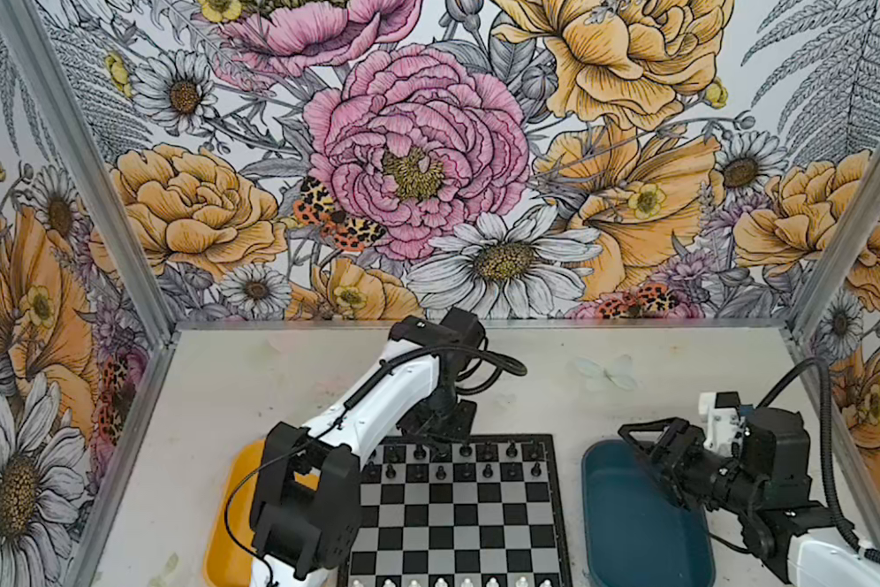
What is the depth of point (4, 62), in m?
0.847
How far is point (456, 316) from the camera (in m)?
0.873
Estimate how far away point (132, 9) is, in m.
0.860
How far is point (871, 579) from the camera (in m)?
0.544
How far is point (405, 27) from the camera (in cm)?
88.3
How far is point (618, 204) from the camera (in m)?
1.084
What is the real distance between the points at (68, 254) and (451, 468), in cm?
64.8
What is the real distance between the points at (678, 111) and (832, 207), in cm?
33.3
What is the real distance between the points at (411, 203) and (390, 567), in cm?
56.3
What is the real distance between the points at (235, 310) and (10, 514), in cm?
53.3
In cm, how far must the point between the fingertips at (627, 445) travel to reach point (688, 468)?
10.5
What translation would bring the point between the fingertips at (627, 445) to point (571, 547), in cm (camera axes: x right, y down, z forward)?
-6.0, 15.1, 7.9
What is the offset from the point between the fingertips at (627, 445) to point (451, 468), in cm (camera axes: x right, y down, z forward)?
-22.9, 4.6, 14.6
